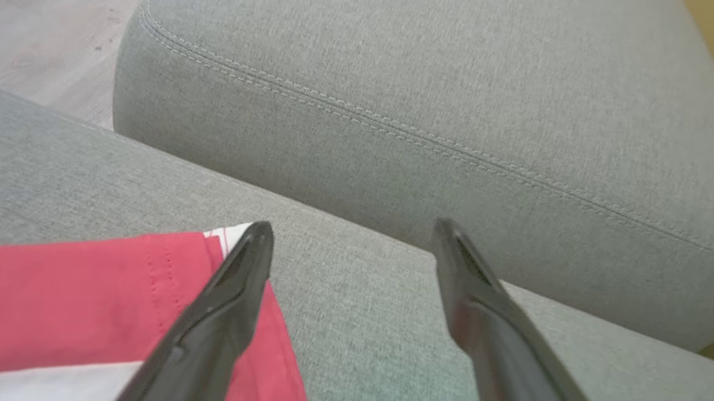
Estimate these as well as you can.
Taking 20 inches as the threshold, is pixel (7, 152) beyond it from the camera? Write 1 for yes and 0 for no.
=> 0
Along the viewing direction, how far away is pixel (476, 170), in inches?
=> 11.1
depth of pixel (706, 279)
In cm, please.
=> 29.5
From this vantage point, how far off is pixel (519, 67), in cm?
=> 30.7
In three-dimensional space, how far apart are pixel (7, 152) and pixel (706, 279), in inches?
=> 17.2
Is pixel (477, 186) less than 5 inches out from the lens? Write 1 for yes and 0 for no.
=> 0
